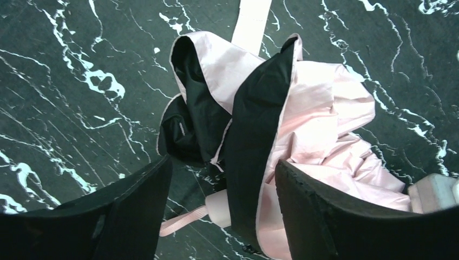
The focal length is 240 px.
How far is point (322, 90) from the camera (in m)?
0.15
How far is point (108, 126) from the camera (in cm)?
24.2
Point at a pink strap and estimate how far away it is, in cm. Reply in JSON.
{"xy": [176, 223], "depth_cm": 23.9}
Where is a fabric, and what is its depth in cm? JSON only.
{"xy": [258, 112], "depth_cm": 13.7}
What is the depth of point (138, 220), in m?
0.09
